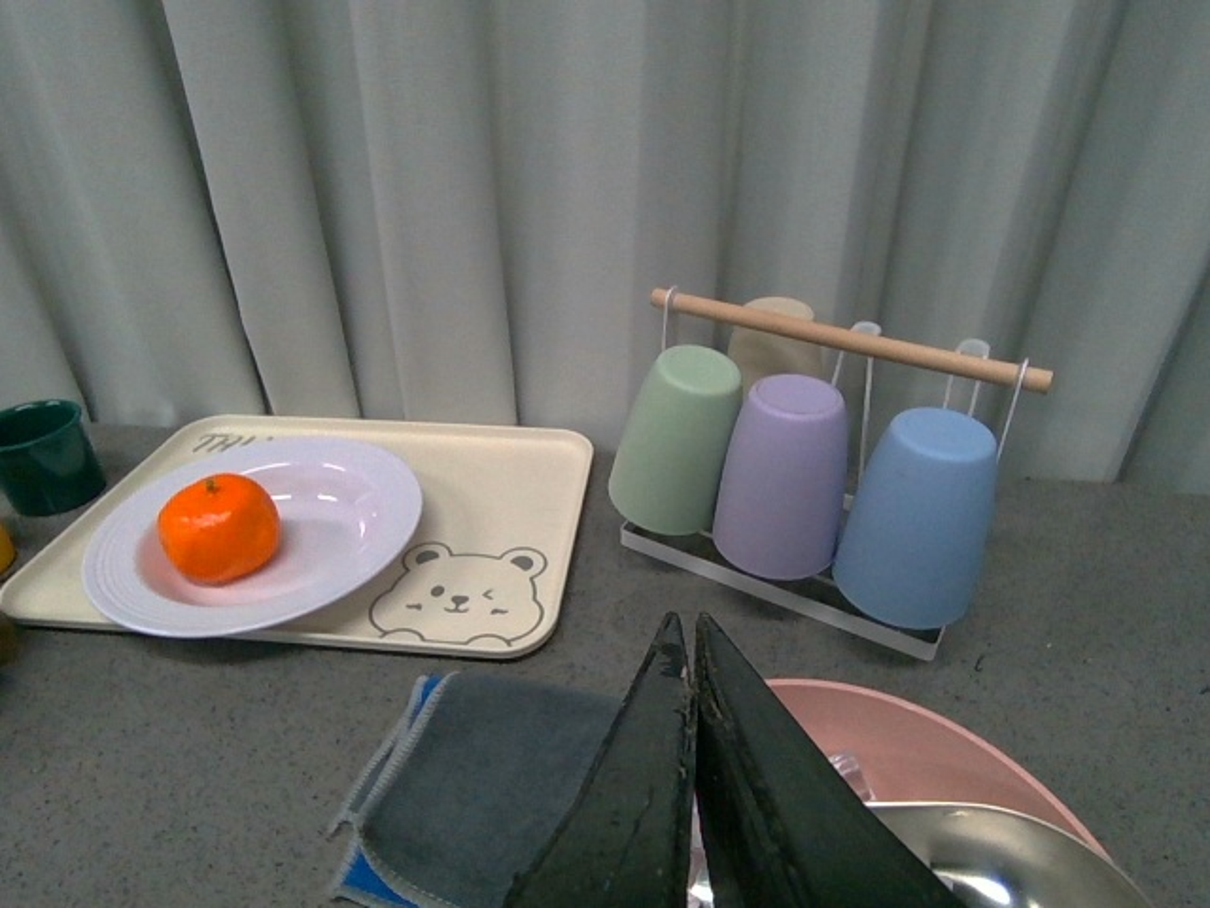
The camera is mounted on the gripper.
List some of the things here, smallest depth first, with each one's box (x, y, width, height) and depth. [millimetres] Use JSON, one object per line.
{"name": "silver metal bowl", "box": [870, 802, 281, 106], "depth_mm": 256}
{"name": "pink bowl", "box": [769, 679, 339, 178], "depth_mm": 315}
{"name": "dark gray cloth", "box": [340, 672, 280, 236], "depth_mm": 386}
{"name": "blue cup", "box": [832, 409, 164, 221], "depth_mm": 392}
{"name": "purple cup", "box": [713, 375, 134, 206], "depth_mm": 430}
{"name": "green cup", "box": [609, 344, 134, 191], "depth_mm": 470}
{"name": "cup drying rack", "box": [620, 286, 433, 376], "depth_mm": 491}
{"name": "orange persimmon", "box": [157, 473, 123, 112], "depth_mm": 499}
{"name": "beige cup", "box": [728, 297, 96, 102], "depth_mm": 527}
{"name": "beige bear tray", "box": [0, 416, 592, 242], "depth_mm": 540}
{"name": "green cup", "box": [0, 399, 106, 117], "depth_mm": 593}
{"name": "white plate", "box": [83, 437, 339, 200], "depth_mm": 602}

